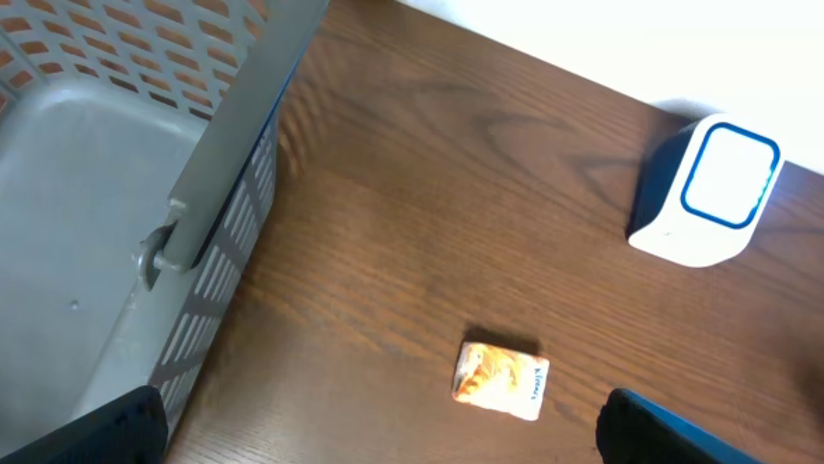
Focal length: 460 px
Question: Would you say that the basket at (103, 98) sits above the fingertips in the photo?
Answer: Yes.

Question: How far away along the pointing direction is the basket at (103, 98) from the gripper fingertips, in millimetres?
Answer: About 356 millimetres along the axis.

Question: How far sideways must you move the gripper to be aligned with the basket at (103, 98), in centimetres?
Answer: My estimate is 25.0 centimetres left.

